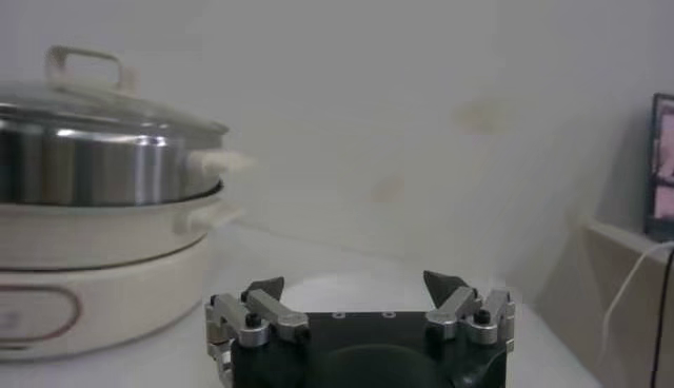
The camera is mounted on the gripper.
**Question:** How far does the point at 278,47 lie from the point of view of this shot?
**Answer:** 684 mm.

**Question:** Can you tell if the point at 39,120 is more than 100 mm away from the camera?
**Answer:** Yes.

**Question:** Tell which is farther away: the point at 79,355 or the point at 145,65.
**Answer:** The point at 145,65.

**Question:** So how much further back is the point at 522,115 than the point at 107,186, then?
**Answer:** 382 mm.

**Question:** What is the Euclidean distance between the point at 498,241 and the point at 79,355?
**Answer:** 697 mm.

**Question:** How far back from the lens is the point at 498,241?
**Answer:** 715 mm.

